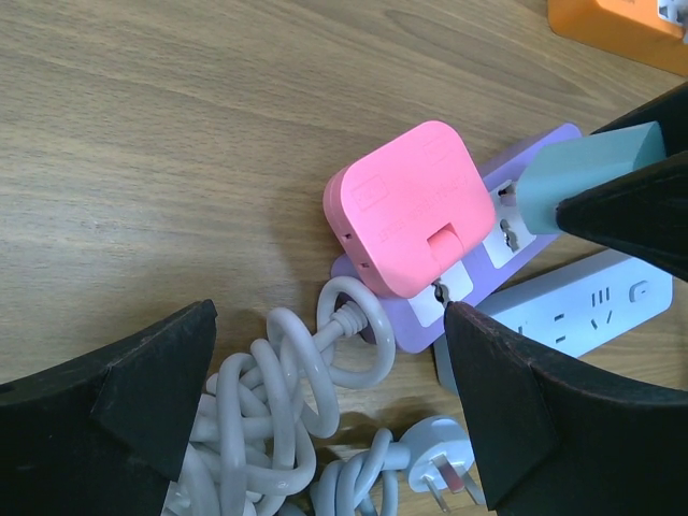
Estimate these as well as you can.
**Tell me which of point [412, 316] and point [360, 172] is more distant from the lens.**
point [412, 316]

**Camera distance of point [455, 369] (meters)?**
0.143

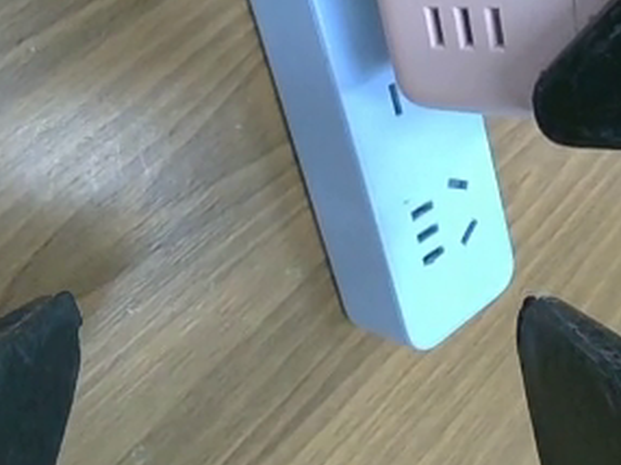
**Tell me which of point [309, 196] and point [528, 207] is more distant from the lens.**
point [528, 207]

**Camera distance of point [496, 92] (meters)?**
0.156

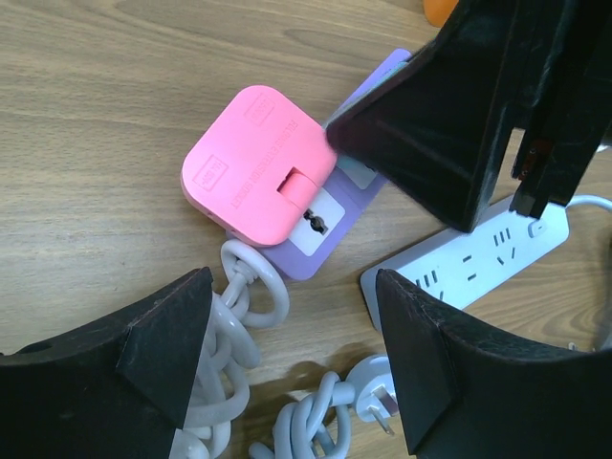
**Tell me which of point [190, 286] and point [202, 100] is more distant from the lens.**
point [202, 100]

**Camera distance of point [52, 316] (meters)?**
0.169

